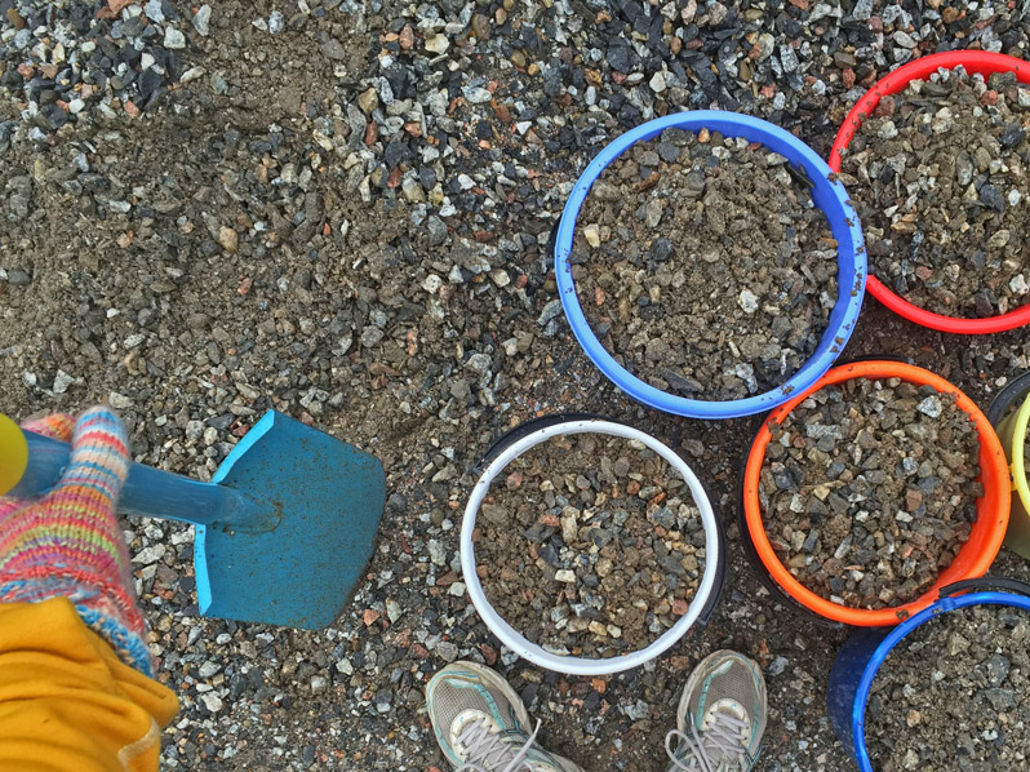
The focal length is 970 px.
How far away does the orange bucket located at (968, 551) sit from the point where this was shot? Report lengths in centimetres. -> 103.2 centimetres
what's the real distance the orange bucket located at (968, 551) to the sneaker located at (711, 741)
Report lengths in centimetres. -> 34.7 centimetres
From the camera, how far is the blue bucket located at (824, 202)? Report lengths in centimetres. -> 102.0 centimetres
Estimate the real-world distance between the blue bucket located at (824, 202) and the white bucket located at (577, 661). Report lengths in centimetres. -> 54.4 centimetres
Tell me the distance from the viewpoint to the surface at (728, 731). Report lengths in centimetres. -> 108.0 centimetres
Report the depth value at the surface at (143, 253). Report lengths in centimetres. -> 107.4 centimetres
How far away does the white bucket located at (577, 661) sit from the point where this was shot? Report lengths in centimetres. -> 100.4 centimetres
